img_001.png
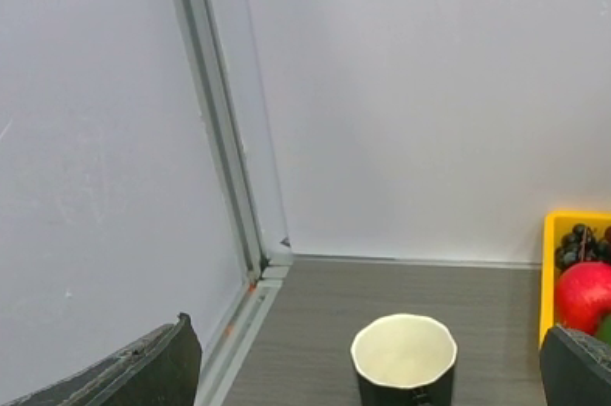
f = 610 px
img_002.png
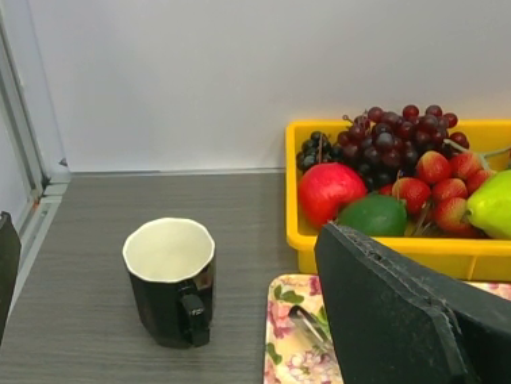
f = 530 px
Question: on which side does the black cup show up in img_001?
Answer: right

